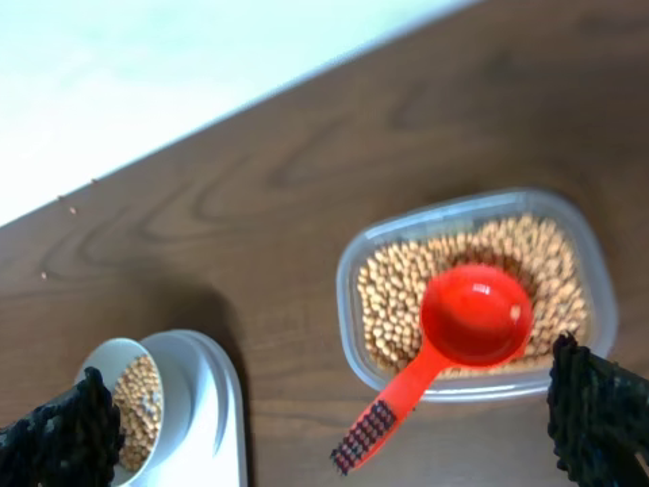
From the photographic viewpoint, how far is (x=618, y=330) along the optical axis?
0.957 ft

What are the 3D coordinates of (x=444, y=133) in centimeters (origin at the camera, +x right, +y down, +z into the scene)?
(10.4, -9.6, 38.3)

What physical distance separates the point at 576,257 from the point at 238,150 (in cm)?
35.5

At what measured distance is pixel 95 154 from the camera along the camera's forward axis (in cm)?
54.5

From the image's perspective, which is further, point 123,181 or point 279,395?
point 123,181

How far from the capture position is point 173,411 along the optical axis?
0.35 m

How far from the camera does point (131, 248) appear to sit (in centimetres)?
53.2

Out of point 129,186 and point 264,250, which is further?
point 129,186

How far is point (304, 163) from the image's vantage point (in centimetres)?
44.4

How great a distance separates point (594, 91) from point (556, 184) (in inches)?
3.13

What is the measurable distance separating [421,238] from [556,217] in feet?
0.28

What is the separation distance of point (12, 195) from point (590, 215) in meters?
0.70

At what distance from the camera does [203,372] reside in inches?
15.17

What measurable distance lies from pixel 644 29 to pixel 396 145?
0.20 metres

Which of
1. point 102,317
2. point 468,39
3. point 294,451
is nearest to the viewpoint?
point 294,451

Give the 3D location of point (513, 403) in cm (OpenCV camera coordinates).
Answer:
(13.2, 11.2, 30.8)

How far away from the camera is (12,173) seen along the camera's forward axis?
56.1 centimetres

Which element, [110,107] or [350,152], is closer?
[350,152]

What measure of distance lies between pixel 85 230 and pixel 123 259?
99mm

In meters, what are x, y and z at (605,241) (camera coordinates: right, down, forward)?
(0.196, -0.001, 0.309)

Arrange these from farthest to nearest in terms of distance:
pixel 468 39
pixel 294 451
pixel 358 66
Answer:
pixel 358 66 → pixel 468 39 → pixel 294 451

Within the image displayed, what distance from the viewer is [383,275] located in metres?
0.31

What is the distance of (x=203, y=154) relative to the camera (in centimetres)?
51.4
